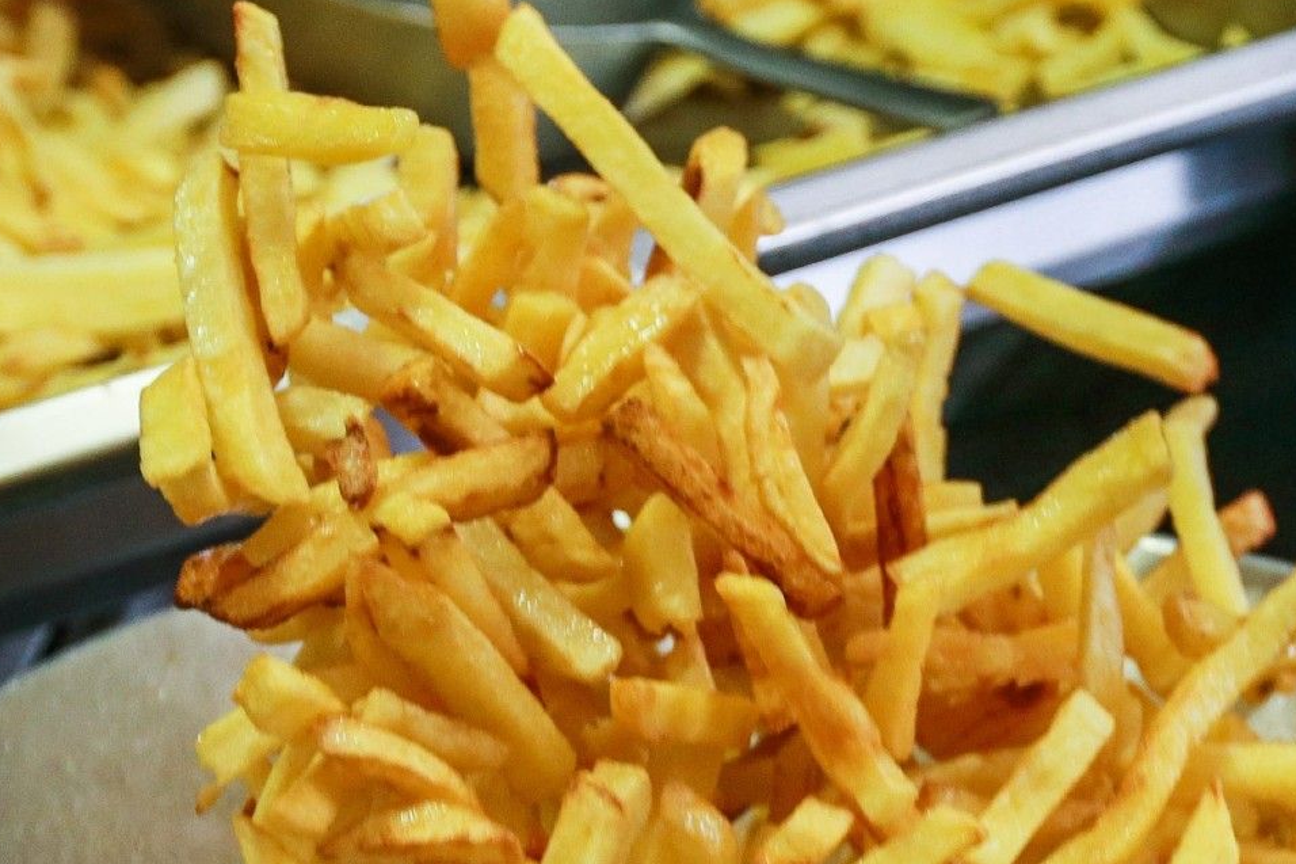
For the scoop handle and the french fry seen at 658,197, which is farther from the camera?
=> The scoop handle.
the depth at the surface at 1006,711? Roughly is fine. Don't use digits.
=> Fifty-six centimetres.
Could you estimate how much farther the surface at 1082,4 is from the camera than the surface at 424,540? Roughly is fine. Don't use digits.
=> Fifty centimetres.
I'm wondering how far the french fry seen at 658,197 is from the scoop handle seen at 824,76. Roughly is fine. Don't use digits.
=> Thirty-eight centimetres.
